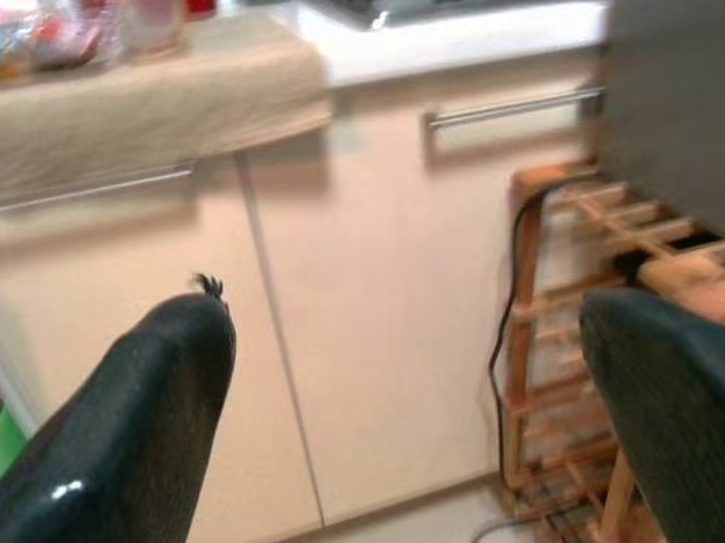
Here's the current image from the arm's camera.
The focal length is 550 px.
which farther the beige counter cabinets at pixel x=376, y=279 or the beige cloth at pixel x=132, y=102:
beige counter cabinets
